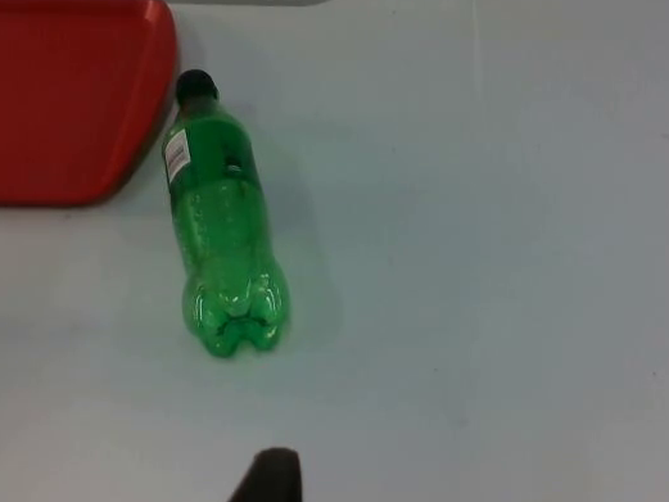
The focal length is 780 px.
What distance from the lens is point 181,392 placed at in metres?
0.456

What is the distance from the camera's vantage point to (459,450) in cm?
42.9

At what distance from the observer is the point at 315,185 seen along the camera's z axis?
1.882 feet

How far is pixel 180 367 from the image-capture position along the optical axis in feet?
1.536

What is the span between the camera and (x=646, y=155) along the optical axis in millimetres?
591

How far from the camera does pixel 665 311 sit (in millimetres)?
493

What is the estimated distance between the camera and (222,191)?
0.486 metres

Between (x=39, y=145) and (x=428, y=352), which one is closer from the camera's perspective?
(x=428, y=352)

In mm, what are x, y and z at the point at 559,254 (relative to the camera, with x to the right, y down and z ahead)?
(150, 3, 525)

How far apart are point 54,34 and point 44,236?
9.61 inches

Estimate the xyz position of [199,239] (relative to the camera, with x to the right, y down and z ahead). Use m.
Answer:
(-0.081, -0.007, 0.471)

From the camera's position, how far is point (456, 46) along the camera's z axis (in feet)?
2.260

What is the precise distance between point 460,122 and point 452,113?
0.012 meters

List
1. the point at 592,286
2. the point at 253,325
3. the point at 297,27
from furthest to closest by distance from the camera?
the point at 297,27
the point at 592,286
the point at 253,325

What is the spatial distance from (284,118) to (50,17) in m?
0.256

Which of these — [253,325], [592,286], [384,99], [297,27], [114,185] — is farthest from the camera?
[297,27]

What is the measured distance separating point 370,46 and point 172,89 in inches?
6.90

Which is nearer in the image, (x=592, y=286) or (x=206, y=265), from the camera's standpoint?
(x=206, y=265)

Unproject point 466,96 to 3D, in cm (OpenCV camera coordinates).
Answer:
(10.7, -12.5, 64.2)

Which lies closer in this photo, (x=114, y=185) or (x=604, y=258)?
(x=604, y=258)

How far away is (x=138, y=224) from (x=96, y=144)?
0.299ft

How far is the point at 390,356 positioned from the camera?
47.1 cm

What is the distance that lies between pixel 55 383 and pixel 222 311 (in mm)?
110
